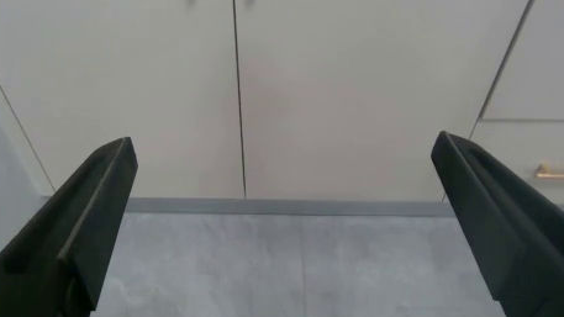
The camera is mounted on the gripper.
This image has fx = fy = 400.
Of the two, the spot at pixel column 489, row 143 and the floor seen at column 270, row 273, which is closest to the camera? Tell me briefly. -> The spot at pixel column 489, row 143 is closer to the camera.
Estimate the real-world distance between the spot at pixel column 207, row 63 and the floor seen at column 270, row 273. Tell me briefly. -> That's roughly 48.5 centimetres.
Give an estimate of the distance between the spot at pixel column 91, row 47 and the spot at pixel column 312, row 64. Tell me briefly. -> Straight line: 35.5 centimetres.
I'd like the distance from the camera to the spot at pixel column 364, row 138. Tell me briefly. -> 76.5 centimetres.
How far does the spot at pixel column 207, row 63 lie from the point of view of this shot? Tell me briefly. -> About 64.8 centimetres from the camera.
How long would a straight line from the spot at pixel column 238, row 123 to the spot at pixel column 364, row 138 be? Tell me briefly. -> About 23.8 centimetres.
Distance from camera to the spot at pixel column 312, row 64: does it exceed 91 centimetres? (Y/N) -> N
